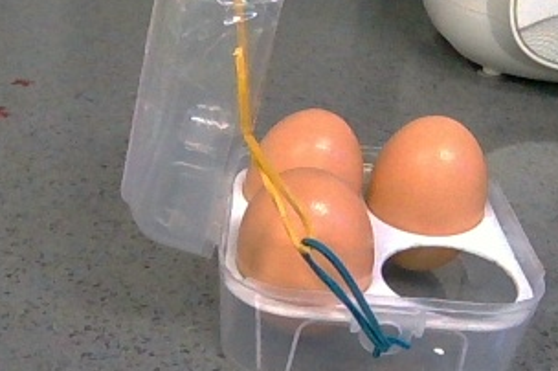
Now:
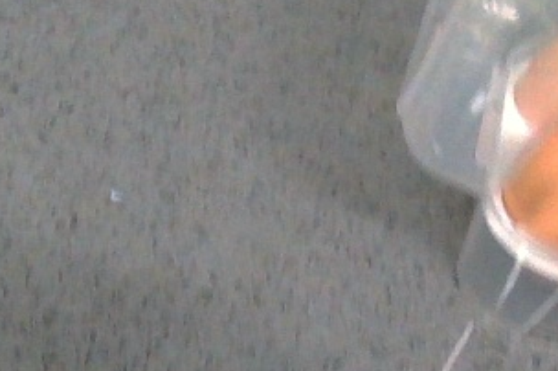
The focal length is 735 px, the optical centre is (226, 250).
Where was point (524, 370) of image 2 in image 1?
out of view
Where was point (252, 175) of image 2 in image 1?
[24, 298]
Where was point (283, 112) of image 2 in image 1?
[52, 245]
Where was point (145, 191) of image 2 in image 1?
out of view
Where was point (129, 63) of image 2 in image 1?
out of view
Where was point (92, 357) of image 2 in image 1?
out of view
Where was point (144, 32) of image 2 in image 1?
out of view
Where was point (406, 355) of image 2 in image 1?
out of view
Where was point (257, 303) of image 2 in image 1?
out of view
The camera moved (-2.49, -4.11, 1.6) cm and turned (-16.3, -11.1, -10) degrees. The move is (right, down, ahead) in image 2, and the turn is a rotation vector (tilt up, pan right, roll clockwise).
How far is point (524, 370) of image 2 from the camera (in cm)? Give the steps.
In image 1: out of view, so can't triangulate
Depth ≈ 20.4 cm
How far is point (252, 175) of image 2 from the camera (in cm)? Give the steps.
In image 1: (24, 298)
Lens distortion: small
Corrected for the turn = (24, 298) rotated by (16.3, 11.1, 10) degrees = (181, 65)
Disparity in y = 65 − 175 = -110 px
Pixels from centre = 65 − 250 = -185 px
Depth = (focal length × move down − pixels from centre × move ahead) ÷ disparity = (735 × (-4.11) − (-185) × 1.6) ÷ (-110) = (-3020.85 − (-296)) ÷ (-110) = -2724.85 ÷ (-110) = 24.8 cm
